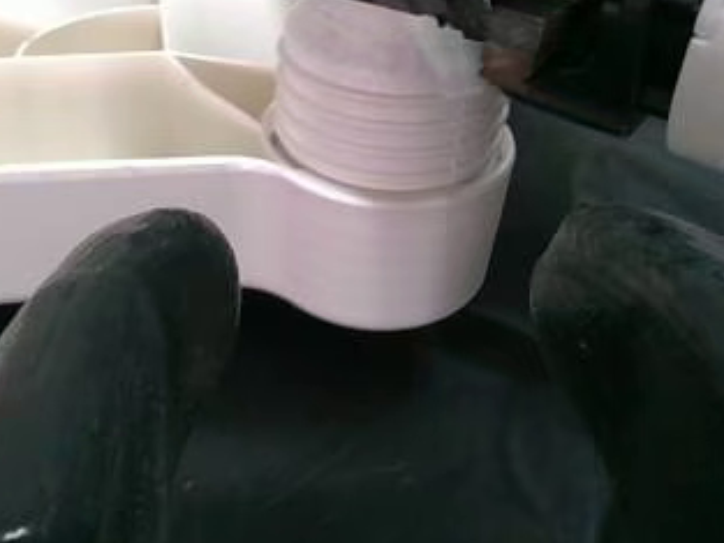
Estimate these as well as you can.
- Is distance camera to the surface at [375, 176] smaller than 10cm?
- No.
